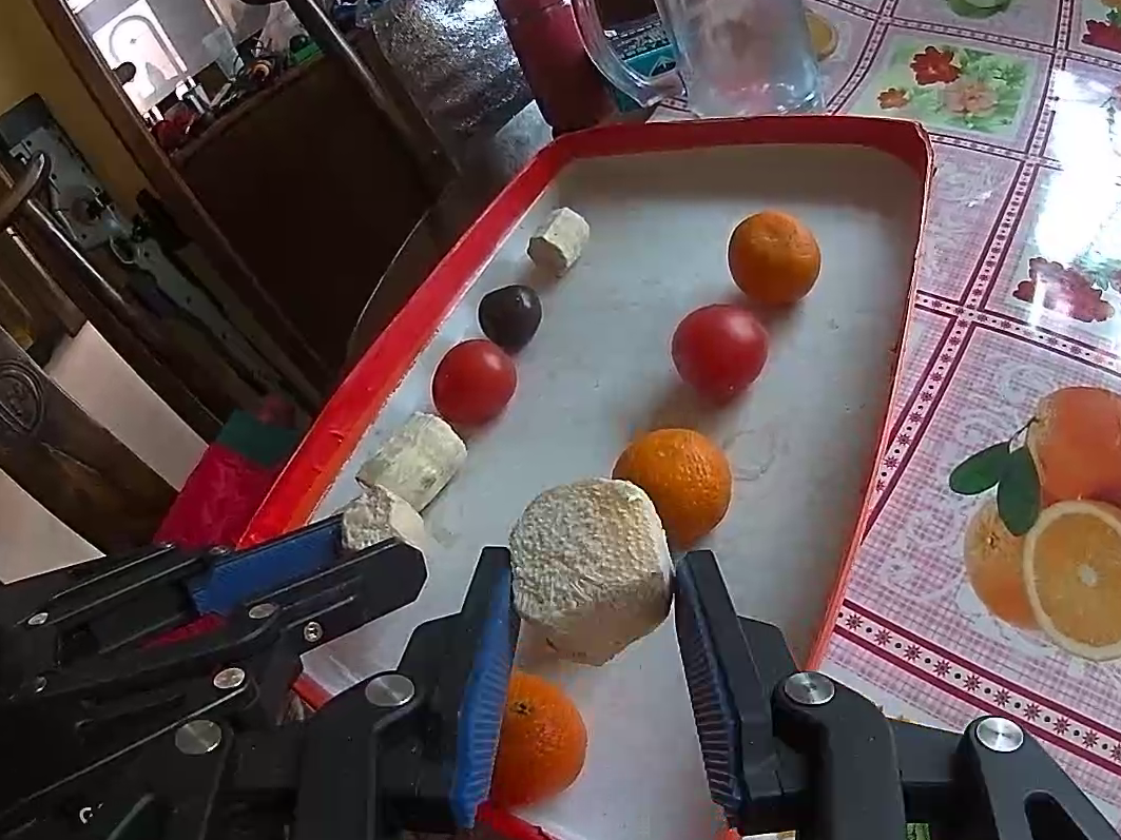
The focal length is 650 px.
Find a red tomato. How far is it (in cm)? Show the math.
Location: (719, 347)
Edges: (686, 381), (753, 315)
Size in pixels = √((753 − 686)² + (381 − 315)²) = 94 px
True size ≈ 3.1 cm
Distance from the camera = focal length × true size / size in pixels = 650 × 3.1 / 94 = 21.4 cm
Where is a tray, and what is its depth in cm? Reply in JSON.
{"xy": [660, 195], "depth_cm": 31.6}
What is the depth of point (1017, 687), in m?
0.127
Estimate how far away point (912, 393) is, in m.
0.197
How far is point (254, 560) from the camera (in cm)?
16.2
